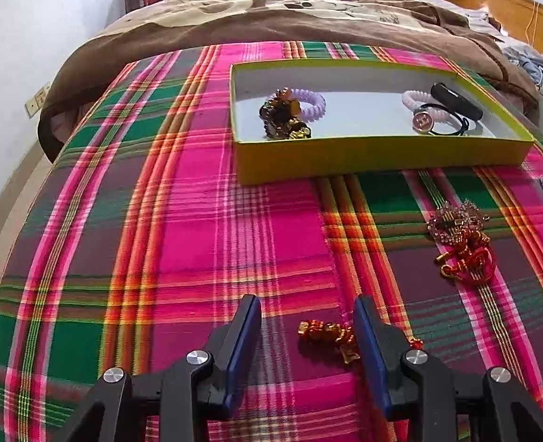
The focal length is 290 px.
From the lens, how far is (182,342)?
4.94 inches

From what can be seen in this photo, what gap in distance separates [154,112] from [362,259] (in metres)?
0.24

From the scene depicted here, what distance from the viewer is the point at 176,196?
18.6cm

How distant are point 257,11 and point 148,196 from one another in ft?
2.73

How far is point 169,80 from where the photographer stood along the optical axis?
0.32m

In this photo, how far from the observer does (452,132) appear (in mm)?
232

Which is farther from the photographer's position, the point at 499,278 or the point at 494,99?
the point at 494,99

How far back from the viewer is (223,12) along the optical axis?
796 mm

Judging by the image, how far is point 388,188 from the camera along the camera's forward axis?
18.6 cm

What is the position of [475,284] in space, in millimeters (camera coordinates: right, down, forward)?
(118, 37, 135)

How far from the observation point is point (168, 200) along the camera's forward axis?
0.18 m

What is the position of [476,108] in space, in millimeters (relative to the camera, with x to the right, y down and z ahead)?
(216, -124, 235)

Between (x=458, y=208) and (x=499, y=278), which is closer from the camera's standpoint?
(x=499, y=278)

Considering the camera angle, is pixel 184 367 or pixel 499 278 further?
pixel 499 278

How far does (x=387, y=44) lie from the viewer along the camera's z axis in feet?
2.13

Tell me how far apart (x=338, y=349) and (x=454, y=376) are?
6.3 cm

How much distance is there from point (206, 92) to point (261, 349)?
26.6cm
